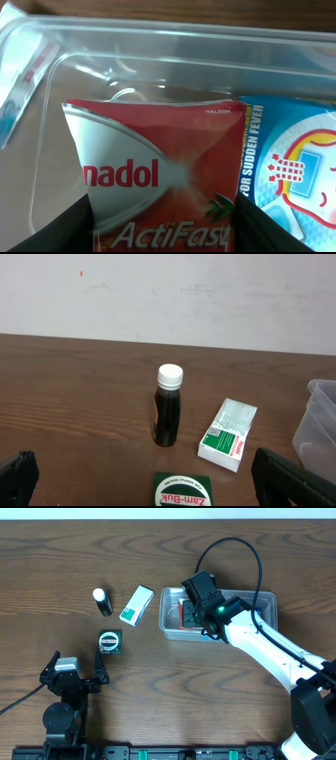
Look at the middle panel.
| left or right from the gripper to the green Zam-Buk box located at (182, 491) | right |
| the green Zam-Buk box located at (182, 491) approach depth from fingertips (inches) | 3.5 |
